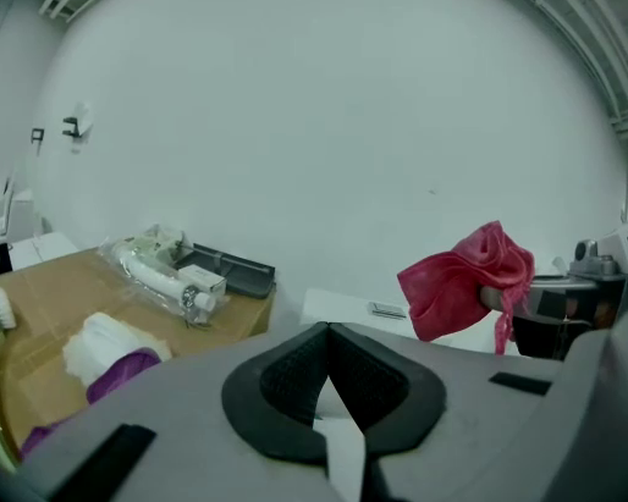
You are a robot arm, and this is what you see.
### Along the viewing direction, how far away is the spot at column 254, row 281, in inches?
20.7 in

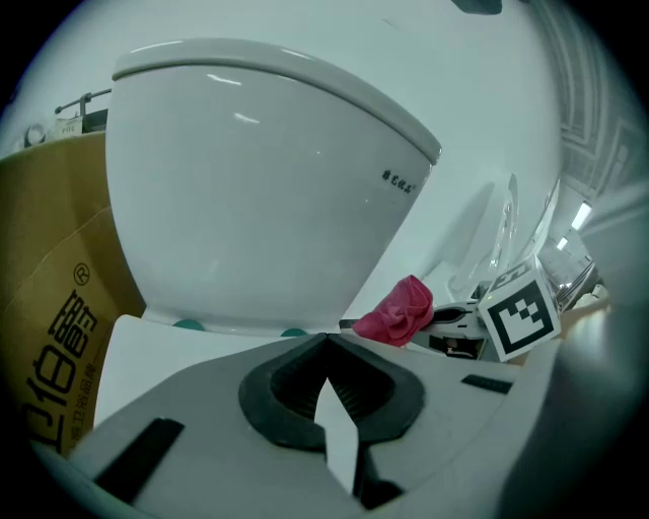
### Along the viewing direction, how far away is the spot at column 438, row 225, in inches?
18.6 in

